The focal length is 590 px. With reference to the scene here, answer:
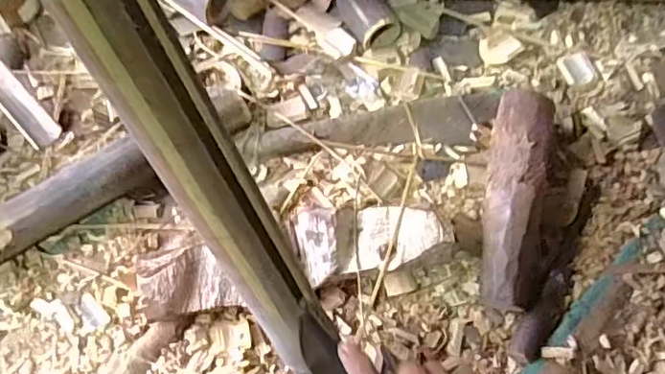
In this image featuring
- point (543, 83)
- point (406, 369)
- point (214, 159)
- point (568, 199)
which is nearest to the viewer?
point (214, 159)

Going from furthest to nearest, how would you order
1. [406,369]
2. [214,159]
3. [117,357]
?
1. [117,357]
2. [406,369]
3. [214,159]

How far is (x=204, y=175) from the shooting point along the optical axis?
38.8 cm

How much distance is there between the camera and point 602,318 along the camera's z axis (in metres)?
0.634

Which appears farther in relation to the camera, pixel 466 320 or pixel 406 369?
pixel 466 320

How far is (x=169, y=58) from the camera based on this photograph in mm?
347

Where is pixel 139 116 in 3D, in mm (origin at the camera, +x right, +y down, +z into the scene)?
(-115, -42, 351)

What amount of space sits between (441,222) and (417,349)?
0.137 metres

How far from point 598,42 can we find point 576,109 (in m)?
0.109

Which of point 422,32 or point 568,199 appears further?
point 422,32

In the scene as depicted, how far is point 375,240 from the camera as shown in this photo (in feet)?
2.054

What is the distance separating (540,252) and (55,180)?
20.83 inches

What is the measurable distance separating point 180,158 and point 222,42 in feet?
1.387

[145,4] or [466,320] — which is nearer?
[145,4]

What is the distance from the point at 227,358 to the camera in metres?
0.610

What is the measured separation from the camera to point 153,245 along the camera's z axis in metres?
0.662

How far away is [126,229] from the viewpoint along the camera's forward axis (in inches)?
26.21

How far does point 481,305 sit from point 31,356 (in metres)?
0.480

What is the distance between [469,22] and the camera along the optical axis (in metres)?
0.791

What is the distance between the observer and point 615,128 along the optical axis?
736mm

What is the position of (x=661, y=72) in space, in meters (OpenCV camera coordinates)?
(0.431, -0.150, 0.772)

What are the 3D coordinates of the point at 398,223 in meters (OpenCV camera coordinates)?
(0.070, 0.039, 0.630)

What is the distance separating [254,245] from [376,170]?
294 millimetres
